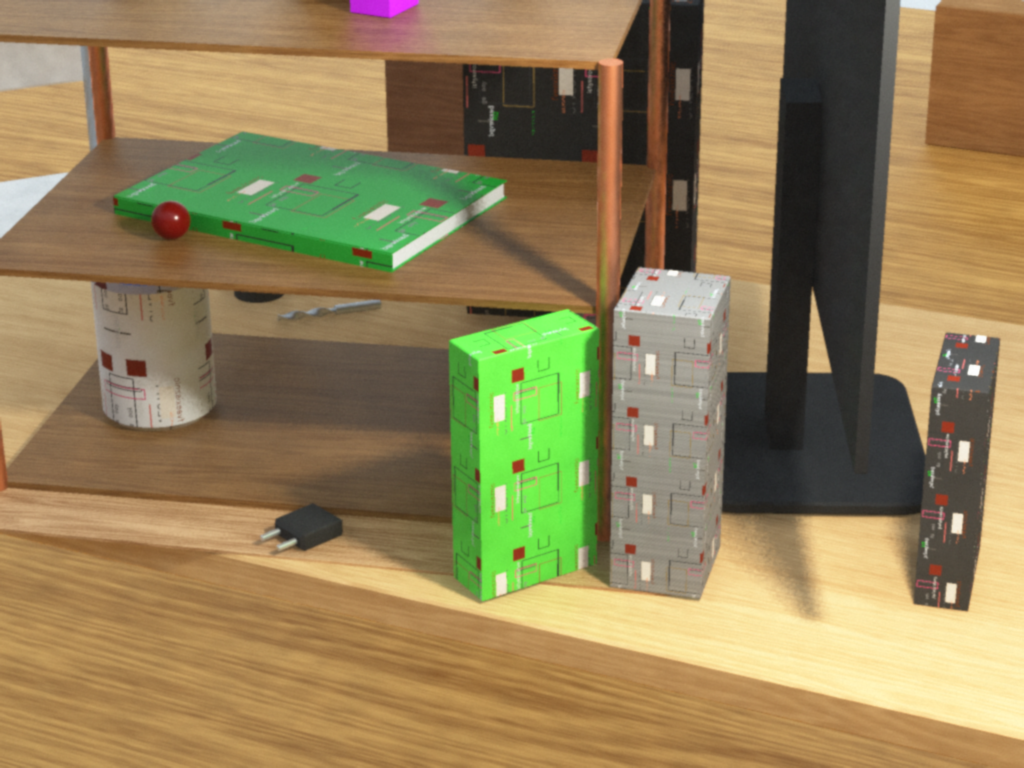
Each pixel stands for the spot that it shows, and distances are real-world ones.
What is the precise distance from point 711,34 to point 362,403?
13.924ft

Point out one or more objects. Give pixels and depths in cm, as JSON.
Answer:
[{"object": "box", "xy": [668, 430], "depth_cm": 141.9}]

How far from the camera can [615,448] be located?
1.44 metres

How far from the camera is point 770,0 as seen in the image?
6.11 metres

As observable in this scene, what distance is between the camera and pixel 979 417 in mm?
1393

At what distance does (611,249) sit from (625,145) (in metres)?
0.39

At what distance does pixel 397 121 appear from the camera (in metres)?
3.82

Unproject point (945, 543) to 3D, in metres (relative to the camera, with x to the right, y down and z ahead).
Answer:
(0.283, 0.104, 1.437)

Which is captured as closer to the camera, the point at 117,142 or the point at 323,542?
the point at 323,542

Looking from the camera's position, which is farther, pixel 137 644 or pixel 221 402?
pixel 137 644

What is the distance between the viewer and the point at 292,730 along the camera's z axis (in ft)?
9.62

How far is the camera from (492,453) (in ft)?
4.67

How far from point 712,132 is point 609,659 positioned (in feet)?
12.39

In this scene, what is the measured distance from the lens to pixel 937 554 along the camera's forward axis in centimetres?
144.2

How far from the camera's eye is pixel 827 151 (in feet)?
4.93

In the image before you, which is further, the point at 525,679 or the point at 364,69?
the point at 364,69

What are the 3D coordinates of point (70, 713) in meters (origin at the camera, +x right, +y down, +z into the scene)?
(-0.595, 0.444, 2.972)

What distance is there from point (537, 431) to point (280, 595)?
0.23 metres
